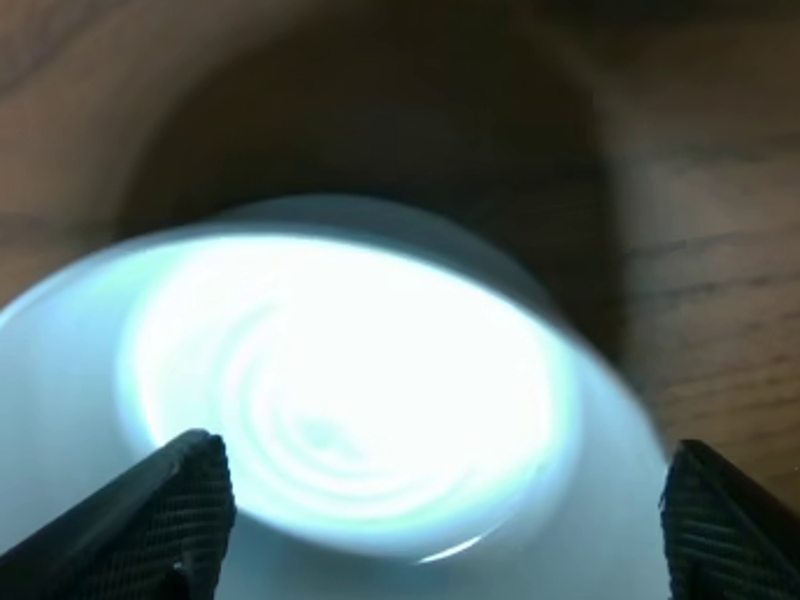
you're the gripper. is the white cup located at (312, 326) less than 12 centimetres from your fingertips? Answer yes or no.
yes
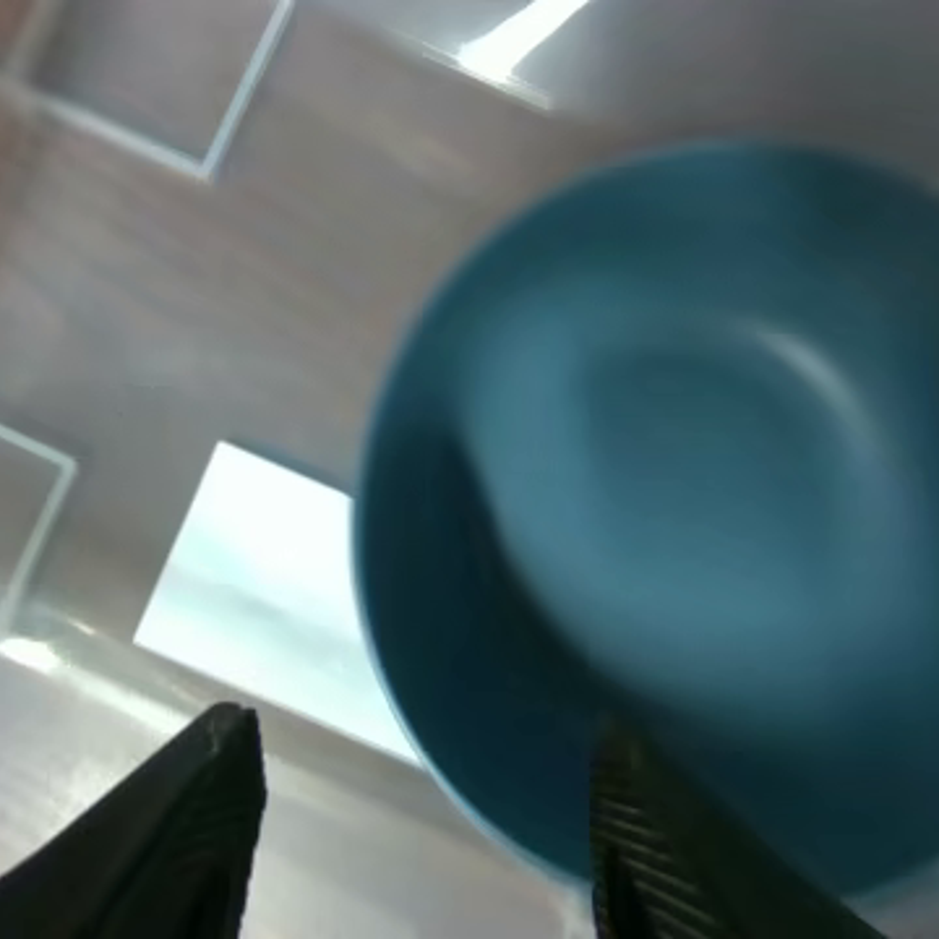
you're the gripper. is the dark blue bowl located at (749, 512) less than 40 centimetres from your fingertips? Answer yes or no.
yes
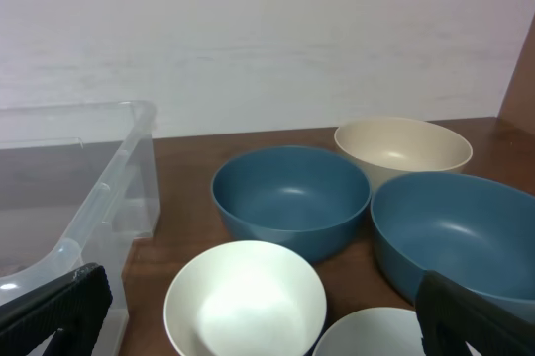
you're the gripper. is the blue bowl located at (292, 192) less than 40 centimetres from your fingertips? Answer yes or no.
yes
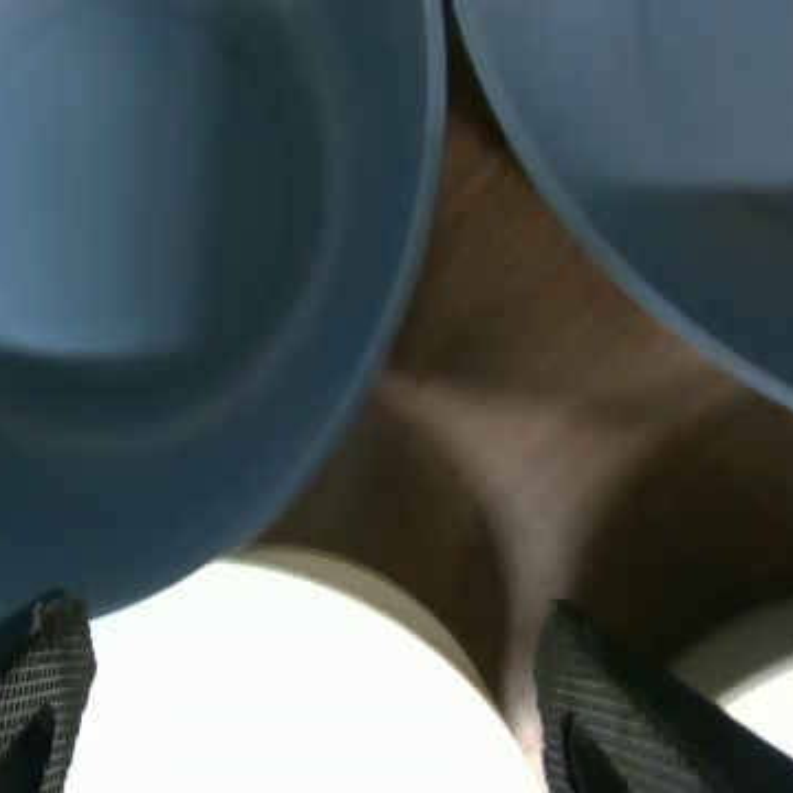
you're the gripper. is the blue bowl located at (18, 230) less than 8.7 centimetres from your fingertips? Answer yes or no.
no
